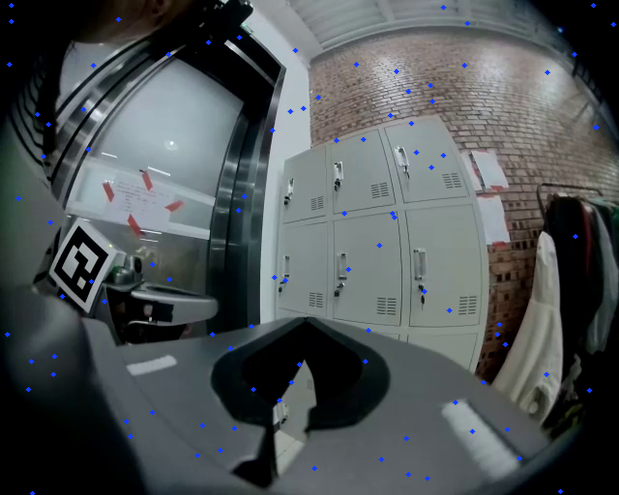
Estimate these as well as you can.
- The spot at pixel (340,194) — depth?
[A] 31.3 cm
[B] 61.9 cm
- [B] 61.9 cm
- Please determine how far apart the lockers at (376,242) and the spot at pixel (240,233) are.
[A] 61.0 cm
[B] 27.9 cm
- [A] 61.0 cm
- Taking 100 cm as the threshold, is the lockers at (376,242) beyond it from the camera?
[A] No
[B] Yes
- [A] No
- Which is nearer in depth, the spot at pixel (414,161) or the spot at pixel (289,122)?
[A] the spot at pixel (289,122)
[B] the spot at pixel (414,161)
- [B] the spot at pixel (414,161)
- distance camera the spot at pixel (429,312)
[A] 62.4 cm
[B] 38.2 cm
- [B] 38.2 cm
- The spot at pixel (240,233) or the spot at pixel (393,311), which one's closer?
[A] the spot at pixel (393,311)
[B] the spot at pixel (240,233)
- [A] the spot at pixel (393,311)
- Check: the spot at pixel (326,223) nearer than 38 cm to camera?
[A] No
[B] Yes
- [A] No
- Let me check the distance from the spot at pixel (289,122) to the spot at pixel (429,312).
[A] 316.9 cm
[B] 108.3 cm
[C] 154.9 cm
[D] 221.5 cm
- [C] 154.9 cm
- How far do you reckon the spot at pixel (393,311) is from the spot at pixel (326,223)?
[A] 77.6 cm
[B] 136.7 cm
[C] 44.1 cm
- [C] 44.1 cm
